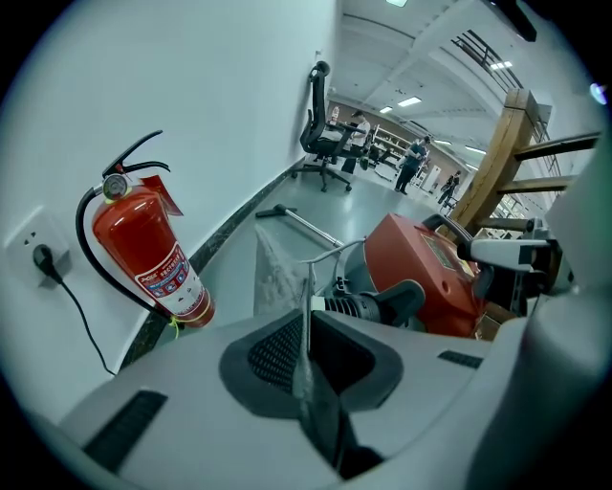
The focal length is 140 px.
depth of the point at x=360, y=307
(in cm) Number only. 12.5
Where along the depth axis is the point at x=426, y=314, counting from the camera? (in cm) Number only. 11.3
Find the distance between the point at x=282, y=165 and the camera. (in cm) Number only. 117.1
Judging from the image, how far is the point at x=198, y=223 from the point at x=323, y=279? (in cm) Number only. 53.2
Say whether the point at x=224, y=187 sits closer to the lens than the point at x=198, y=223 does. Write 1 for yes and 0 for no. 0
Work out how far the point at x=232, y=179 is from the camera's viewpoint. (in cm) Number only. 56.4
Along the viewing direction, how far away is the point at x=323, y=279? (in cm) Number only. 60.0
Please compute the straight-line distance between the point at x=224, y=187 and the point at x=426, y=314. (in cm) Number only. 68.0
